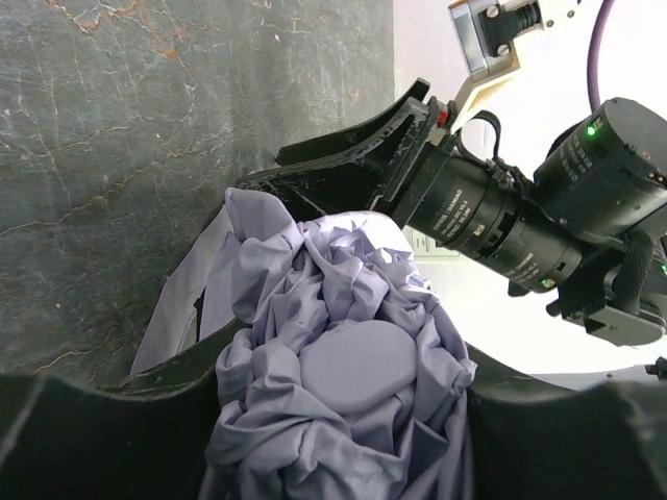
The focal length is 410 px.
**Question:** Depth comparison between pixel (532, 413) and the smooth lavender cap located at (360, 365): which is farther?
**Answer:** The smooth lavender cap located at (360, 365), by depth.

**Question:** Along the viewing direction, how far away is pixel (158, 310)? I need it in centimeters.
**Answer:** About 20.0cm from the camera.

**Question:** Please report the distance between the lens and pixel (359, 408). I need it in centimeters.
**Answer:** Approximately 8.2cm.

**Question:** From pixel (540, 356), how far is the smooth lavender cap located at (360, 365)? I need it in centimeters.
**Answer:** Straight line: 82.5cm.

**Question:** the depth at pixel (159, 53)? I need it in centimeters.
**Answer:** Close to 20.0cm.

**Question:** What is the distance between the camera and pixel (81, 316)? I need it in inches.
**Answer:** Estimated at 6.3in.

